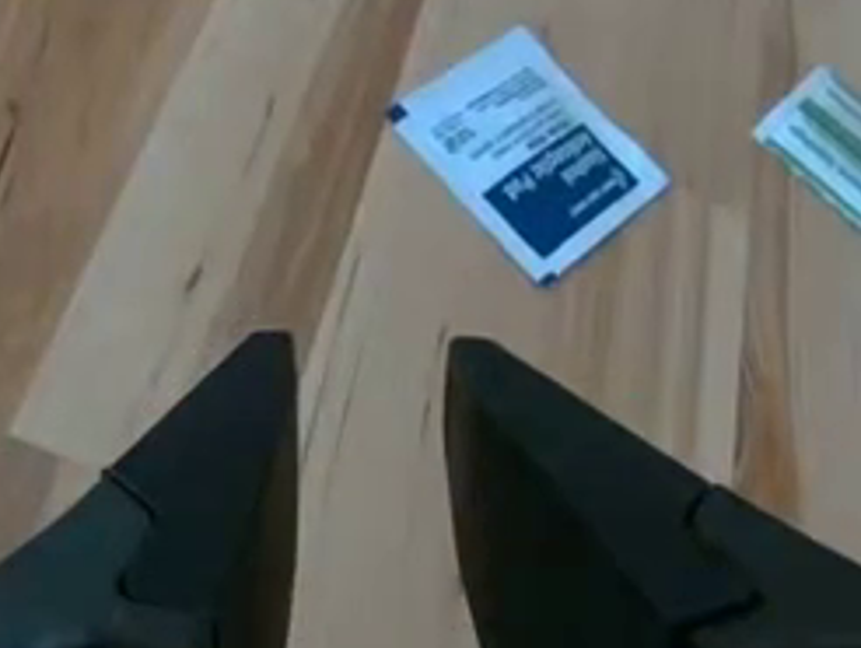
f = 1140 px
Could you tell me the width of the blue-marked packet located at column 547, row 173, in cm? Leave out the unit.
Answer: 5.0
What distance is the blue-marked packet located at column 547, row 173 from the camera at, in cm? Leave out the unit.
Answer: 25.0
